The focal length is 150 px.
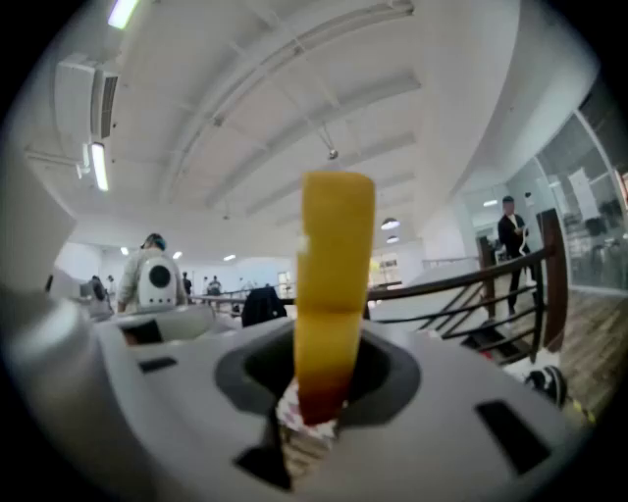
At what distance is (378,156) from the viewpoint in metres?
2.959

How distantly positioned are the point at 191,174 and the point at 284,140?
224.3 cm

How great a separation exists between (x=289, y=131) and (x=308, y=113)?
0.487m

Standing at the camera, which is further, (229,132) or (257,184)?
(257,184)

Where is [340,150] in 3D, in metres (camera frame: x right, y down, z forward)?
(0.525, -2.097, 2.837)

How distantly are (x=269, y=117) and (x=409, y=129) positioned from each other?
8.797 feet

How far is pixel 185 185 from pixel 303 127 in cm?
313.6

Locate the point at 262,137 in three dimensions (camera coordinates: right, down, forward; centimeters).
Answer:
(-99.0, -200.7, 224.7)

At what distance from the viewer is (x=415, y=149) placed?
265.8cm

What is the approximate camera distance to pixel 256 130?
206.9 cm

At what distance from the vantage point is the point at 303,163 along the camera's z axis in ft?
10.303

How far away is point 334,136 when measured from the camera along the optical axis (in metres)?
2.447

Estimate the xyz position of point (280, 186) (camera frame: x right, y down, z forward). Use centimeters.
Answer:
(-101.4, -168.7, 386.8)

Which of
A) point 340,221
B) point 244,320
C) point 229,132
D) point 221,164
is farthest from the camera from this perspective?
point 221,164

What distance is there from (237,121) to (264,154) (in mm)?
846

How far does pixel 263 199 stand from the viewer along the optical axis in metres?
4.328

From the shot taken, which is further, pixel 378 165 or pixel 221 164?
pixel 378 165

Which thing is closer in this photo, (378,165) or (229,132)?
(229,132)

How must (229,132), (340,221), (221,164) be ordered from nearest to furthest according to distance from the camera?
(340,221), (229,132), (221,164)

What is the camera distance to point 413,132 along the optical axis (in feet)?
7.499

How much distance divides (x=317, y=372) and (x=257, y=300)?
1329 mm

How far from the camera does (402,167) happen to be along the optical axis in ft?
10.778

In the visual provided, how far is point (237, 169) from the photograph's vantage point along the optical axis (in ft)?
9.441
